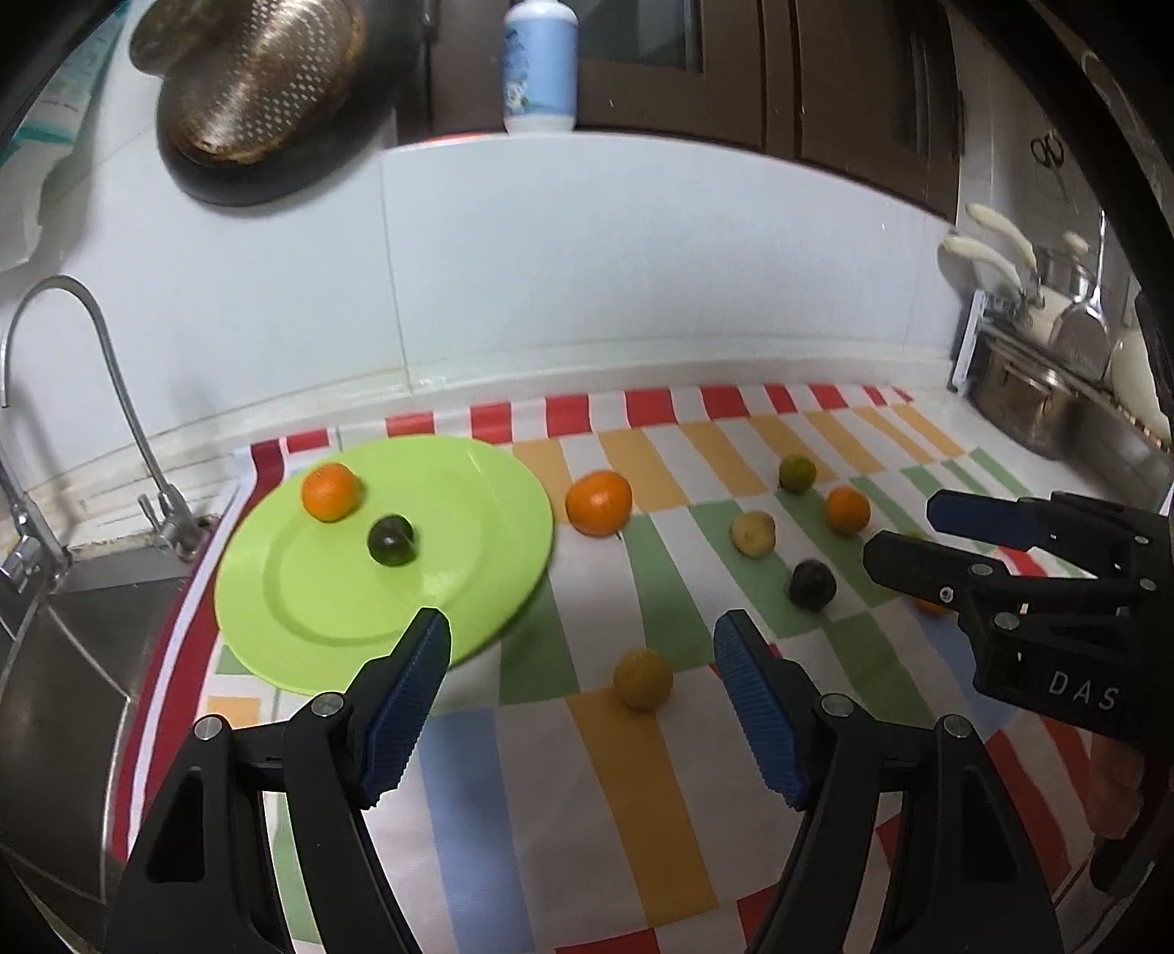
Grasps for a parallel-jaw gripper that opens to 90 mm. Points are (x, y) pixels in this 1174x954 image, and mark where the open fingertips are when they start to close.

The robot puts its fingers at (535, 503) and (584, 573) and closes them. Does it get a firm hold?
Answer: No

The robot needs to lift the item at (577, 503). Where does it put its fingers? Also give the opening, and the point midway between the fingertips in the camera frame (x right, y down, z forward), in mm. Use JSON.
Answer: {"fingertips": [[558, 503], [647, 518]], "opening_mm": 57, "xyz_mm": [12, 8, 275]}

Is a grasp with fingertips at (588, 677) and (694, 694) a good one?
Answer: Yes

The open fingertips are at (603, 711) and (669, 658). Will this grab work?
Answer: Yes

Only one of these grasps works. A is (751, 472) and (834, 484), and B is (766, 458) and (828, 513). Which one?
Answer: A

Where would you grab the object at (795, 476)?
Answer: [[762, 490], [826, 476]]

